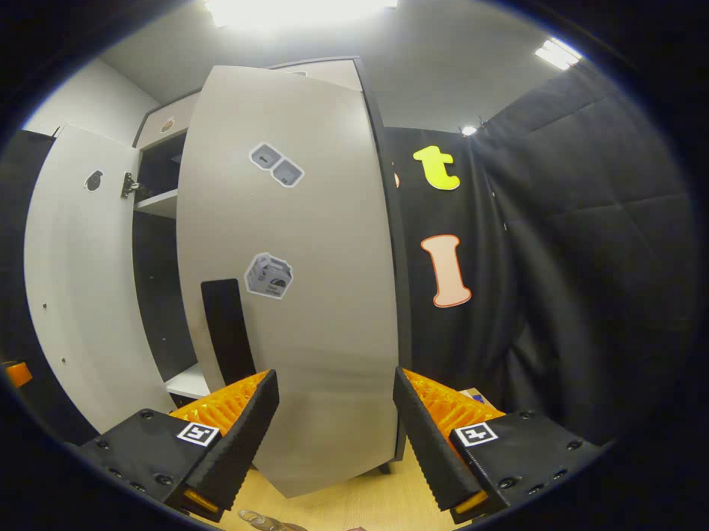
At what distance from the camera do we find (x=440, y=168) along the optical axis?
100.3 centimetres

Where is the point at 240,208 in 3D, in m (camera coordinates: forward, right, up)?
(0.293, -0.156, 0.091)

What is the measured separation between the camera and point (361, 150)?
0.313 metres

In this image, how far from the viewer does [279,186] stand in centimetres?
29.9

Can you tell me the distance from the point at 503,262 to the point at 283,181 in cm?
96.1

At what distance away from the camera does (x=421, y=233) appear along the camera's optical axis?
93.0 centimetres

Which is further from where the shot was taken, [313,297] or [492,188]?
[492,188]

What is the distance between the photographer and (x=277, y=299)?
301 mm

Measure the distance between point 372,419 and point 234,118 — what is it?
24.56 inches

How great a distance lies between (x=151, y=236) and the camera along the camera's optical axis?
431mm

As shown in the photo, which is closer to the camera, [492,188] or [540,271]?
[540,271]

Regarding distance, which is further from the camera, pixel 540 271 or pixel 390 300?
pixel 540 271

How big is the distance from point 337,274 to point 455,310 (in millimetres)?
750

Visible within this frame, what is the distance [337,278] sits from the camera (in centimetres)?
31.2

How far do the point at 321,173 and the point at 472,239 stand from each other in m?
0.859

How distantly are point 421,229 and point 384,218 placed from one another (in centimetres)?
66.3

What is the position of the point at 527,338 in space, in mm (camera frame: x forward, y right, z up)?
(788, 753, -344)

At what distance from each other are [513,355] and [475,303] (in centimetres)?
35.3

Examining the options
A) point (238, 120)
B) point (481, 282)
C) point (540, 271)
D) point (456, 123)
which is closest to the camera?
point (238, 120)

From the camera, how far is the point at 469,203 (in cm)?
98.4

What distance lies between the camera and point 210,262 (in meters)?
0.288

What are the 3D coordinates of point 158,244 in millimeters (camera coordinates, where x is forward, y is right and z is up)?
(453, -494, 66)

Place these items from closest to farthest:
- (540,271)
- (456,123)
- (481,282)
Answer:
(540,271) < (481,282) < (456,123)
